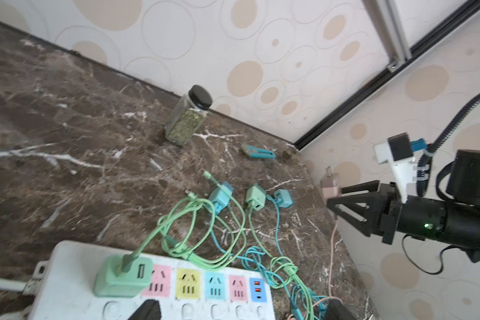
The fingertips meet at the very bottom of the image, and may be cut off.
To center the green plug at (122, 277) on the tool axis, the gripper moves 103 millimeters left and 67 millimeters down.
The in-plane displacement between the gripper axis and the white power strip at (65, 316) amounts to 152 millimeters left and 95 millimeters down.
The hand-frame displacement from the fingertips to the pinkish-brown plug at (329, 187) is 156 millimeters right, 85 millimeters down and 276 millimeters forward.
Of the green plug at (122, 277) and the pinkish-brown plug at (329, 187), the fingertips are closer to the green plug.
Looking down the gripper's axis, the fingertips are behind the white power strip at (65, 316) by 65 millimeters.
